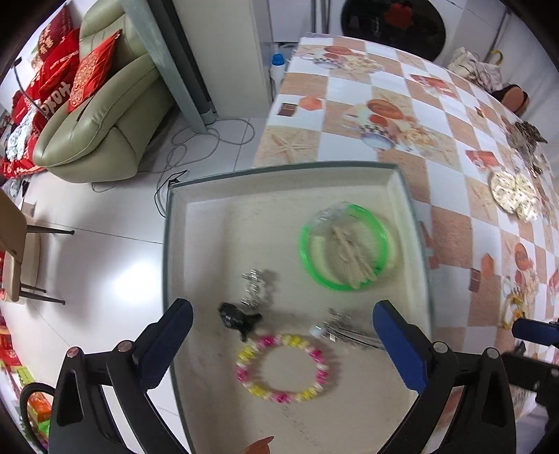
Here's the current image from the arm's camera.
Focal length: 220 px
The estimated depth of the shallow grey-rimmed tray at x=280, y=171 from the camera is 0.177 meters.
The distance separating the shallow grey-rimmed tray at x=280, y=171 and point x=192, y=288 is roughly 0.130 meters.
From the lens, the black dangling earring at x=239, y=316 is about 0.159 meters away.
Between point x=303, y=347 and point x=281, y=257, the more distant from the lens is point x=281, y=257.
